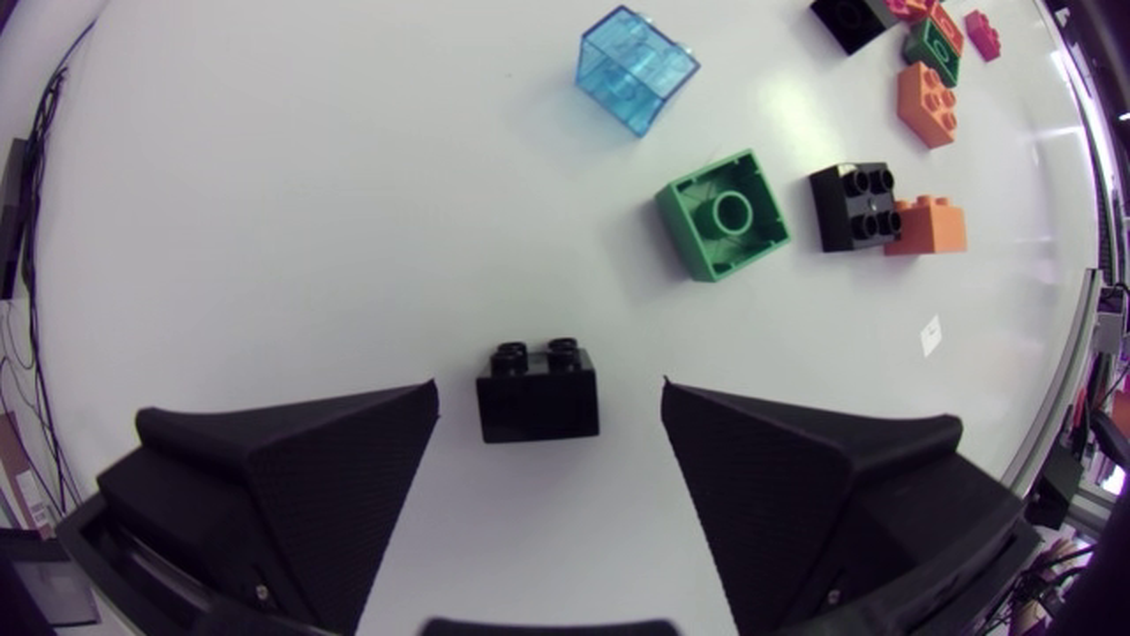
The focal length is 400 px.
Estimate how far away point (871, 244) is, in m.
0.111
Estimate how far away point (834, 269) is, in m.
0.130
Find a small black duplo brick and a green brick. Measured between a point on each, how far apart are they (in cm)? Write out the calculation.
Small black duplo brick: pixel (537, 389), depth ≈ 10.1 cm
Green brick: pixel (724, 214), depth ≈ 11.6 cm
Difference across the image ≈ 7.6 cm
Depth difference = 11.6 − 10.1 = 1.5 cm
Straight-line distance = √(difference across the image² + depth difference²) = √(7.6² + 1.5²) = 7.7 cm
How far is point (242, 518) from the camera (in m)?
0.035
